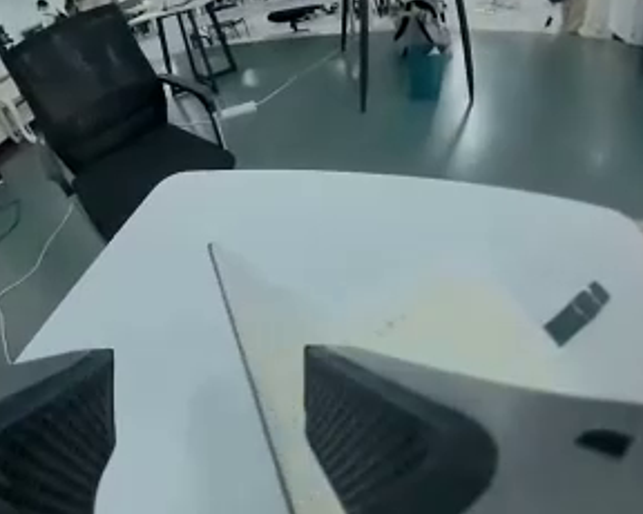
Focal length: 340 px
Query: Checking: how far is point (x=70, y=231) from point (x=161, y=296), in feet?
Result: Around 5.4 feet.
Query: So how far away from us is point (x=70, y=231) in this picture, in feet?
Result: Maybe 4.9 feet.
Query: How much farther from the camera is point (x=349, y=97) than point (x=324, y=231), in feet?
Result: Just about 5.8 feet.
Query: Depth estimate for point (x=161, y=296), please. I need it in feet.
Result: Looks like 1.1 feet.
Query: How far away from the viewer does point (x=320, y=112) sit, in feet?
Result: 6.7 feet, roughly.
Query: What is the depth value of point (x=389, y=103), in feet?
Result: Estimated at 6.7 feet.
